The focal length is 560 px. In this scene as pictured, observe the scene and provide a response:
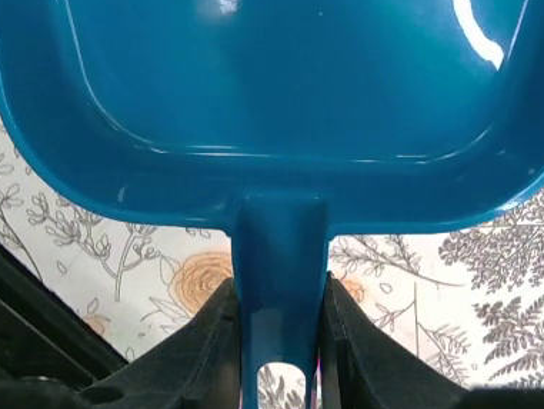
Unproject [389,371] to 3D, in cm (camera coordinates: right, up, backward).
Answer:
(1.8, -2.5, -8.4)

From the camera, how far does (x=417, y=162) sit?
131 mm

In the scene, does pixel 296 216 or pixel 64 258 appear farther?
pixel 64 258

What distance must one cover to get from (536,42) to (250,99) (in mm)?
63

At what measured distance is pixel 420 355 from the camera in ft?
0.900

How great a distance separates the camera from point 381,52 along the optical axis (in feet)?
0.405

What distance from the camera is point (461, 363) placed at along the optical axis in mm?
277

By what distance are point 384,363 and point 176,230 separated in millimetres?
163

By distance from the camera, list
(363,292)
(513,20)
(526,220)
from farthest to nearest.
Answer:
(363,292) > (526,220) > (513,20)

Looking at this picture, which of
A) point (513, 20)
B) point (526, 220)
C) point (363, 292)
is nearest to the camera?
point (513, 20)

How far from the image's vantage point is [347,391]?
8.4 centimetres

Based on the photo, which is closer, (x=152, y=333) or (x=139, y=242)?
(x=139, y=242)

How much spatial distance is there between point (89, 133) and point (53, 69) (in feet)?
0.051

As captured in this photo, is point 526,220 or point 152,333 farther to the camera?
point 152,333

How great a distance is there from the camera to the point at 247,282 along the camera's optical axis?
126 mm

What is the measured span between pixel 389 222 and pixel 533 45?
4.9cm

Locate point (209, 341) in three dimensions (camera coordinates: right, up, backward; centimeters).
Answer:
(-1.1, -2.4, -9.8)

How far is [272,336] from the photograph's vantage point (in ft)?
0.427

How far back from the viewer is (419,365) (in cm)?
8.7

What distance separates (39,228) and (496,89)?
0.191 meters

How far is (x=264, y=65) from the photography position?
127mm

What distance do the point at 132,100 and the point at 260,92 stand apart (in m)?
0.030

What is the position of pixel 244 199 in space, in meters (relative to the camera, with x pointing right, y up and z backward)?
(-0.006, 0.001, -0.122)
